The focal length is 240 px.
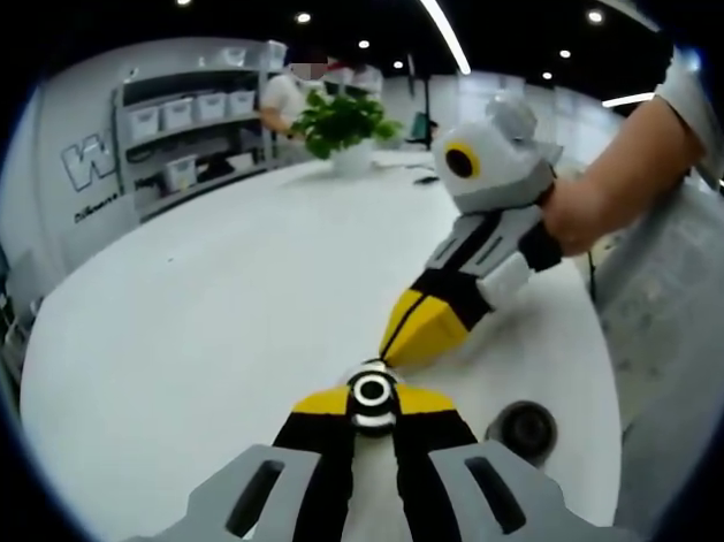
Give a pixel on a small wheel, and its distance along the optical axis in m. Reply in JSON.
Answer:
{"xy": [372, 391], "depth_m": 0.116}

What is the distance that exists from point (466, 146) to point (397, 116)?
533.2 centimetres

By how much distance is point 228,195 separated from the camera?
75.8cm

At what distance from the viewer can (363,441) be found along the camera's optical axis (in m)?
0.111

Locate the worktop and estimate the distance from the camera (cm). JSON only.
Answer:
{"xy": [212, 317], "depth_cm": 20.4}

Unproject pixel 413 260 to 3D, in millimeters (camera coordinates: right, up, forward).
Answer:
(59, 12, 275)

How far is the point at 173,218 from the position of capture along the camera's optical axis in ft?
1.981

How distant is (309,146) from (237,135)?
2331 mm

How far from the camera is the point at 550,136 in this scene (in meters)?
3.199

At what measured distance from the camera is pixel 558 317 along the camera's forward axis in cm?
17.4

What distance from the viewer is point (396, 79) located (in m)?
3.999

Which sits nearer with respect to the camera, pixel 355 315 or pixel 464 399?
pixel 464 399

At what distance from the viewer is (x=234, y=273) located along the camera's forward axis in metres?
0.274

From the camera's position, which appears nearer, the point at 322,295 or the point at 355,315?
the point at 355,315

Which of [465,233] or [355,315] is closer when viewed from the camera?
[465,233]

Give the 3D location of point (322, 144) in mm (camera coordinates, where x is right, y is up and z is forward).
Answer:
(-127, 405, 704)

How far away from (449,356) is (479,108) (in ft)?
17.806

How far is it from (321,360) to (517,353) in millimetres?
146

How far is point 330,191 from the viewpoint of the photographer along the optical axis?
60.0cm
